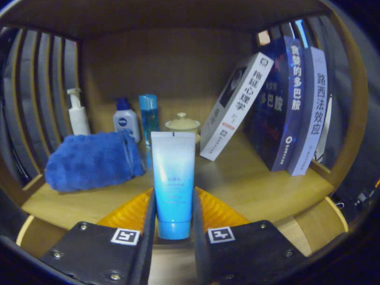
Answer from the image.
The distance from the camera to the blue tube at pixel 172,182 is 5 inches.
